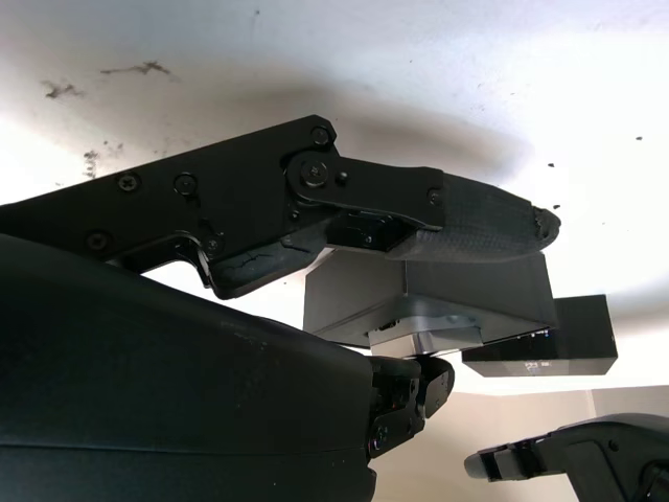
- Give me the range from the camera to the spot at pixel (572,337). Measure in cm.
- 25.1 cm
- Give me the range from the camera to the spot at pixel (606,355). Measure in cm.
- 24.4 cm
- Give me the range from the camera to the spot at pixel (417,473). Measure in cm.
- 97.5 cm
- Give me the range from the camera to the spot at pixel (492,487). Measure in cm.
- 101.3 cm
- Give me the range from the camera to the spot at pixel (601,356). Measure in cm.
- 24.5 cm
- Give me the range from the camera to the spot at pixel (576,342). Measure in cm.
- 24.9 cm
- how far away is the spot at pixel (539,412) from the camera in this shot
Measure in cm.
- 114.5 cm
